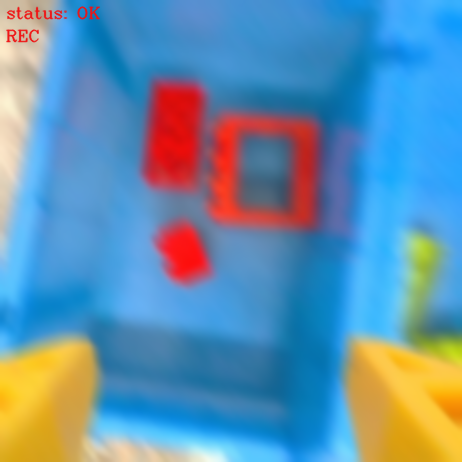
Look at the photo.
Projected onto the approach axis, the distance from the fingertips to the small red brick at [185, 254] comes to 15 centimetres.
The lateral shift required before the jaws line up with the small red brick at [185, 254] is 2 centimetres left.
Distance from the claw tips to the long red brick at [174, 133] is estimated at 20 centimetres.
